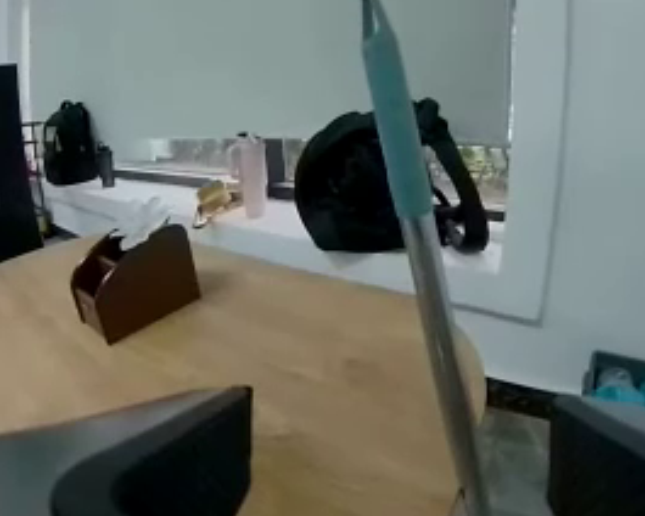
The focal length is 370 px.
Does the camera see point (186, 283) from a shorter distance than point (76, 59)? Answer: Yep.
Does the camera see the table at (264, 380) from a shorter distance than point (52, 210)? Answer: Yep.
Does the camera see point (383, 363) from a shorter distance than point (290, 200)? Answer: Yep.
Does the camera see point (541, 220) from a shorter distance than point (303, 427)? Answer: Nope.
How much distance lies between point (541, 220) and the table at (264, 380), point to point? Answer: ~55.4 centimeters.
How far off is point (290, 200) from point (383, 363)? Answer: ~100.2 centimeters.
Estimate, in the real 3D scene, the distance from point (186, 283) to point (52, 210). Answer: ~239.1 centimeters.
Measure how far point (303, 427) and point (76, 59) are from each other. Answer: ~252.4 centimeters.
